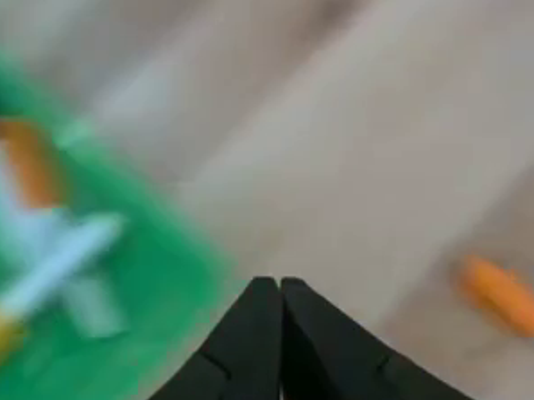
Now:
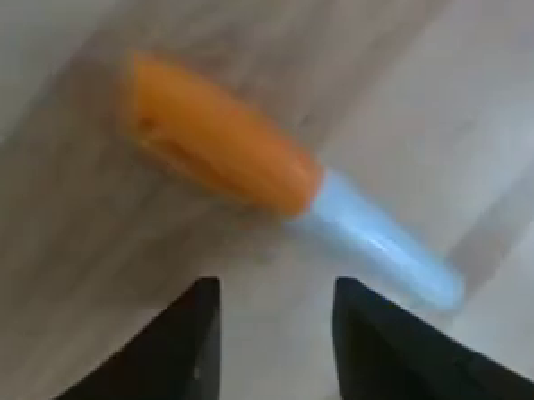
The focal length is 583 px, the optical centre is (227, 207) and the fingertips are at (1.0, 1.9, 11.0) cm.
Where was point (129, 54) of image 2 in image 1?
[465, 255]
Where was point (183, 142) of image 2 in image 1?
[489, 298]
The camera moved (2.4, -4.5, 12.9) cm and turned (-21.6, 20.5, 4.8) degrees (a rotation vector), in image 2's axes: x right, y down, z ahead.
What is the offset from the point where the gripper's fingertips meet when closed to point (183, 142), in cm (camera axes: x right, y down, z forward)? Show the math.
Same point in image 1: (489, 298)
Lens distortion: small
With the camera's turn undone = (489, 298) rotated by (21.6, -20.5, -4.8) degrees = (262, 62)
Parallax in y = 62 − 142 = -80 px
Pixels from centre = 62 − 207 = -145 px
Depth = (focal length × move down − pixels from centre × move ahead) ÷ parallax = (583 × (-4.5) − (-145) × 12.9) ÷ (-80) = (-2623.5 − (-1870.5)) ÷ (-80) = -753 ÷ (-80) = 9.4 cm
Right of the camera = (x − centre x) × depth ÷ focal length = (183 − 227) × 9.4 ÷ 583 = -0.7 cm
Down from the camera = (y − centre y) × depth ÷ focal length = (142 − 207) × 9.4 ÷ 583 = -1.0 cm
From the fingertips = (right, down, depth) − fingertips = (-0.7, -1.0, 9.4) − (1.0, 1.9, 11.0) = (-1.7, -2.9, -1.6) cm
Between the fingers? no
